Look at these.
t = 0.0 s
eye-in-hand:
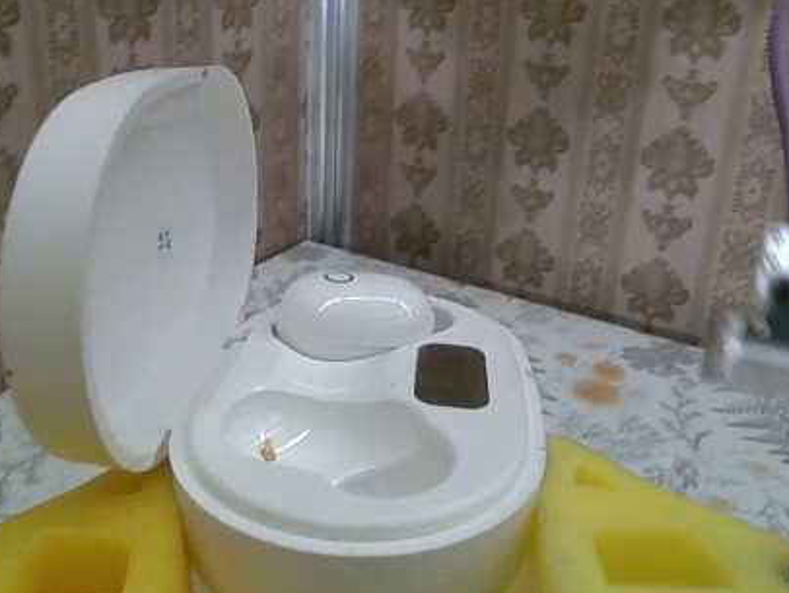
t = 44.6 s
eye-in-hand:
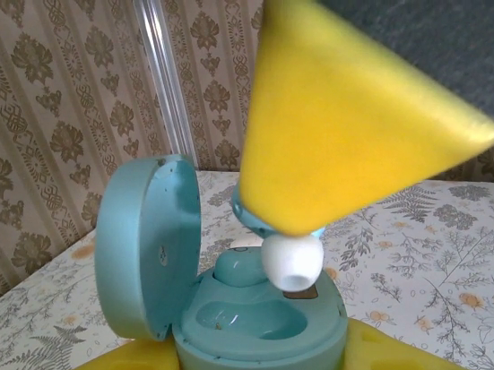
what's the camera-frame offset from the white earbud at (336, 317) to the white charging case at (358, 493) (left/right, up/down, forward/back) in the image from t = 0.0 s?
0.2 cm right / 1.4 cm down / 2.2 cm back
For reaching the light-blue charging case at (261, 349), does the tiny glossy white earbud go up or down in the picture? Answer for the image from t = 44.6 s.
down
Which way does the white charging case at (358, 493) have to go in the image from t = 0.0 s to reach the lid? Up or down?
up
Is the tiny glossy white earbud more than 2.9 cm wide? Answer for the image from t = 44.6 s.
no
